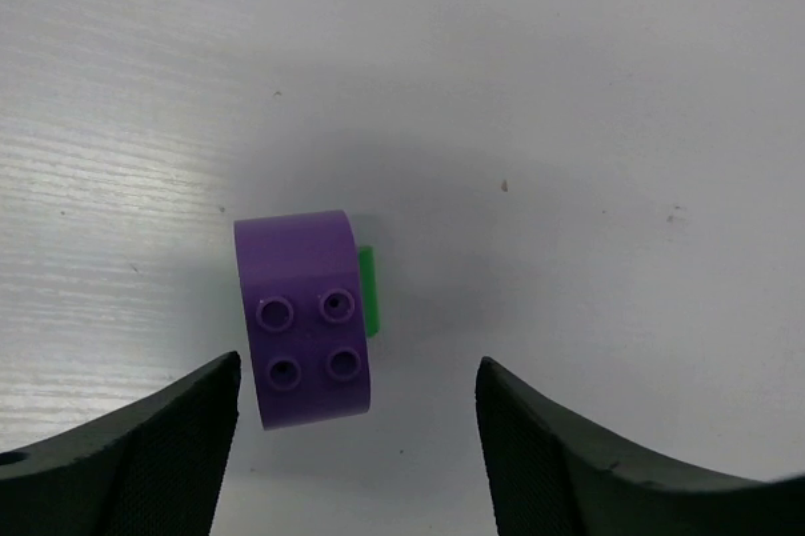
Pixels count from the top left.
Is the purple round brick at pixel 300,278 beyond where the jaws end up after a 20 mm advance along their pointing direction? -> No.
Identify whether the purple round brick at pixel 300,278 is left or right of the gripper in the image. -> Left.
